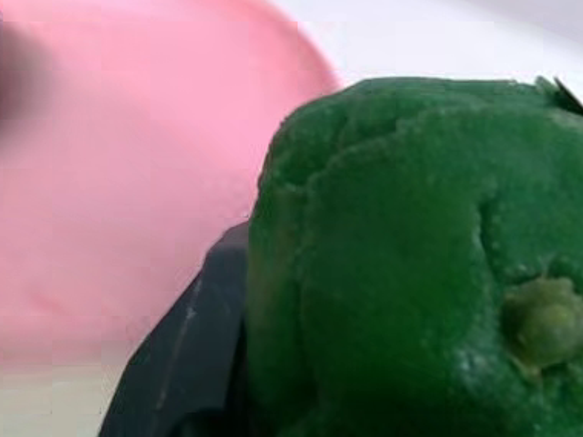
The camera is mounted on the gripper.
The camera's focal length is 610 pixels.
**Out of the surface at (x=9, y=276) and the green chunk seen at (x=454, y=316), which is closer in?
a) the surface at (x=9, y=276) b) the green chunk seen at (x=454, y=316)**
b

**In terms of distance from the camera, by what margin does the surface at (x=45, y=112) exceed the surface at (x=433, y=123)?
a) 513 mm b) 85 mm c) 282 mm d) 155 mm**
d

**Next, the distance between the green chunk seen at (x=454, y=316) and the surface at (x=6, y=267).
a) 151 mm b) 57 mm c) 245 mm d) 93 mm**
a

